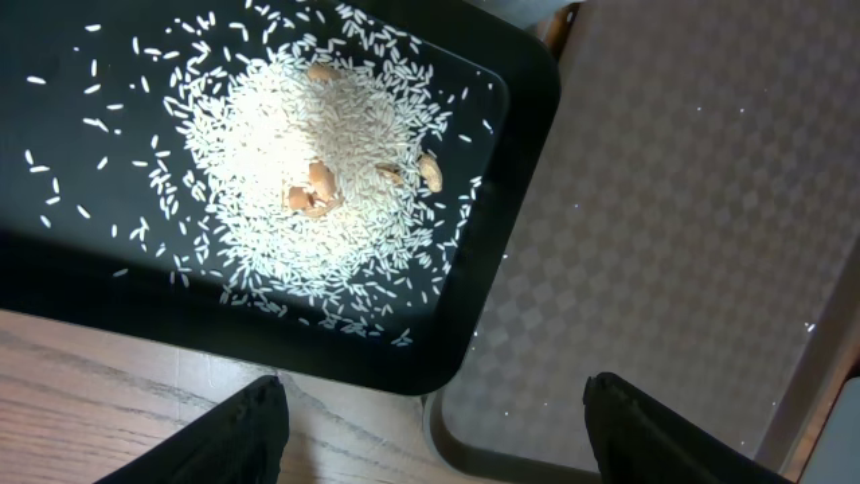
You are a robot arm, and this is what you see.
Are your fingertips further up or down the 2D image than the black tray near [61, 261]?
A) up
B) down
B) down

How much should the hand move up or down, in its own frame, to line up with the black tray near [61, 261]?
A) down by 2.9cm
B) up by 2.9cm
A) down by 2.9cm

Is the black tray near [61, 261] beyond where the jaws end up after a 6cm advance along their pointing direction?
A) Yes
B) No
A) Yes

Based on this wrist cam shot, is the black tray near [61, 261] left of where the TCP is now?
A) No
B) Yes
B) Yes

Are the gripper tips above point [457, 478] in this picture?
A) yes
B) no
A) yes

